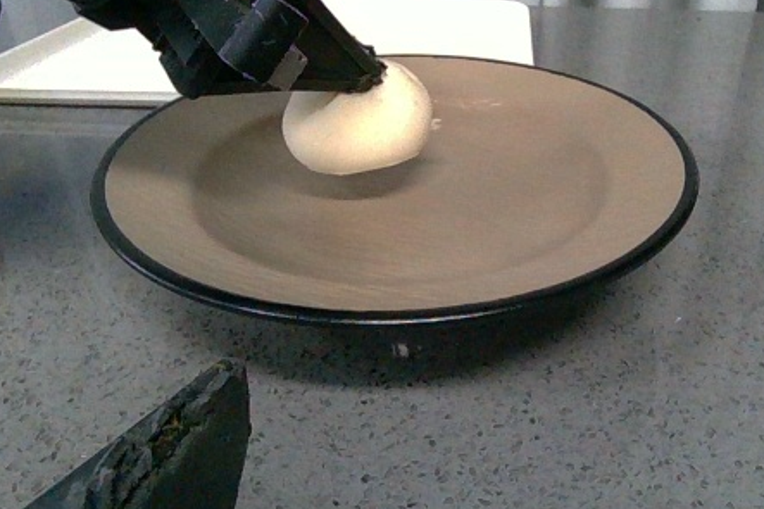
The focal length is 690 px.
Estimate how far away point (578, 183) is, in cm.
28.4
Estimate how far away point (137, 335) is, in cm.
24.4
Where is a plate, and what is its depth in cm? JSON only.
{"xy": [549, 182], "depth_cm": 29.8}
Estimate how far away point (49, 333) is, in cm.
24.5
